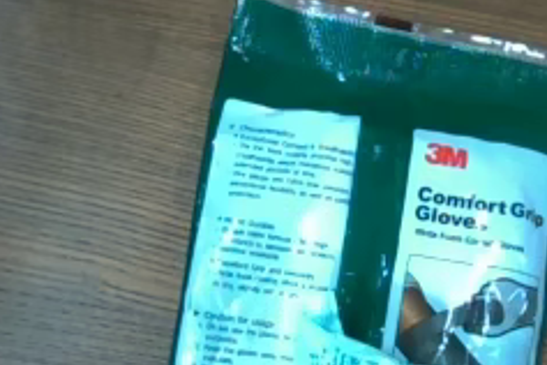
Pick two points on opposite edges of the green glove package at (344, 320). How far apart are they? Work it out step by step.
Real span ≈ 12.5 cm
Edges: (184, 293), (535, 352)
Span in pixels = √((535 - 184)² + (352 - 293)²) = 356 px
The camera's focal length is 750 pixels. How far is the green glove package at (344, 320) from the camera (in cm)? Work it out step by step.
Distance = focal length × real span / span in pixels = 750 × 12.5 / 356 = 26.3 cm
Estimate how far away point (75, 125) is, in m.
0.27
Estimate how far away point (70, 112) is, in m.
0.27
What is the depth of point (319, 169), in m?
0.27
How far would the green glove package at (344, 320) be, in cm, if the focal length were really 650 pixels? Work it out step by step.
Distance = focal length × real span / span in pixels = 650 × 12.5 / 356 = 22.8 cm
